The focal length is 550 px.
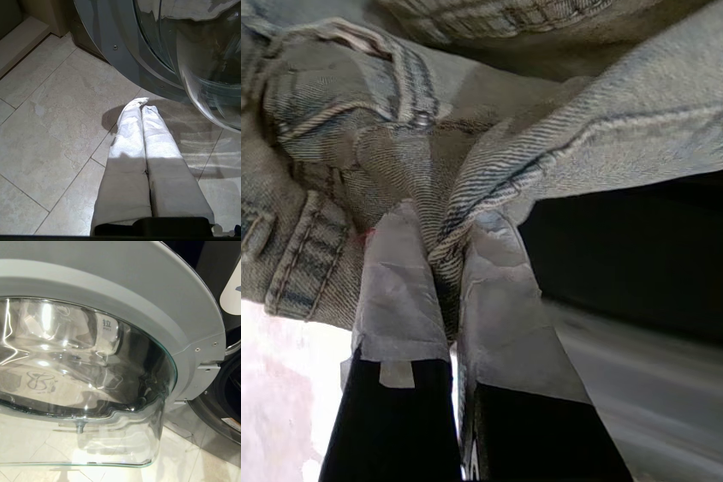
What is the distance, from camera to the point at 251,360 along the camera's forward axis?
60.7cm

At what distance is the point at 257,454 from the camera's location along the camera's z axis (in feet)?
1.981

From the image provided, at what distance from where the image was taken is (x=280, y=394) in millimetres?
619

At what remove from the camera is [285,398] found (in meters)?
0.621
